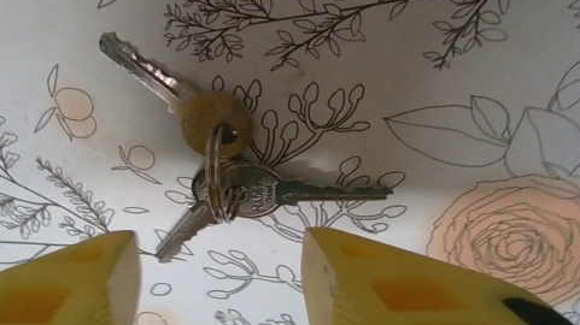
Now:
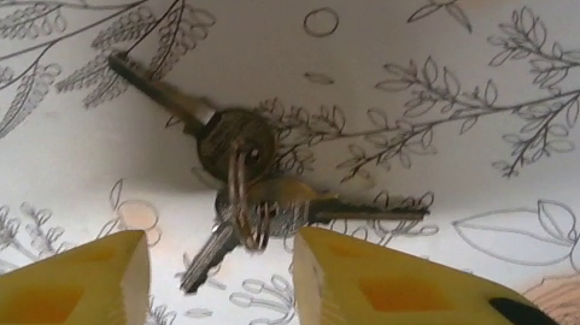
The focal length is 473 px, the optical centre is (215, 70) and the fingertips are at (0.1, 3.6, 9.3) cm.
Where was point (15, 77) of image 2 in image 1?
out of view
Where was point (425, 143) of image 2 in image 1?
[354, 30]
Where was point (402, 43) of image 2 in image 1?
out of view
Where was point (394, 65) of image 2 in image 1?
out of view
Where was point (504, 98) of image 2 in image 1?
out of view
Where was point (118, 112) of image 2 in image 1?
out of view
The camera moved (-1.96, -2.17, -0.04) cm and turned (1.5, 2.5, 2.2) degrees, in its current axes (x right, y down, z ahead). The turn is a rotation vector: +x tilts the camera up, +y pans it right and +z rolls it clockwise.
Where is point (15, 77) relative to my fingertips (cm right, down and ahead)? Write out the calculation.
Same point in image 1: out of view, so can't triangulate
Estimated depth ≈ 10.1 cm
Right of the camera = (x − centre x) × depth / focal length = (15 − 215) × 10.1 / 473 = -4.3 cm
Down from the camera = (y − centre y) × depth / focal length = (77 − 70) × 10.1 / 473 = 0.1 cm
Offset = (right, down, depth) − fingertips = (-4.3, 0.1, 10.1) − (0.1, 3.6, 9.3) = (-4.4, -3.5, 0.8) cm
Between the fingers? no
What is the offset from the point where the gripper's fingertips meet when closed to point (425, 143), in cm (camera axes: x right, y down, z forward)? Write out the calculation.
Same point in image 1: (354, 30)
Lens distortion: small
Without the rotation = (354, 30) rotated by (-1.5, -2.5, -2.2) degrees = (330, 38)
Disparity in y = 38 − 143 = -105 px
Pixels from centre = 38 − 70 = -32 px
Depth = (focal length × move down − pixels from centre × move ahead) / disparity = (473 × (-2.17) − (-32) × (-0.04)) / (-105) = (-1026.41 − 1.28) / (-105) = -1027.69 / (-105) = 9.8 cm
Right of the camera = (x − centre x) × depth / focal length = (425 − 215) × 9.8 / 473 = 4.4 cm
Down from the camera = (y − centre y) × depth / focal length = (143 − 70) × 9.8 / 473 = 1.5 cm
Offset = (right, down, depth) − fingertips = (4.4, 1.5, 9.8) − (0.1, 3.6, 9.3) = (4.3, -2.1, 0.5) cm
Between the fingers? maybe
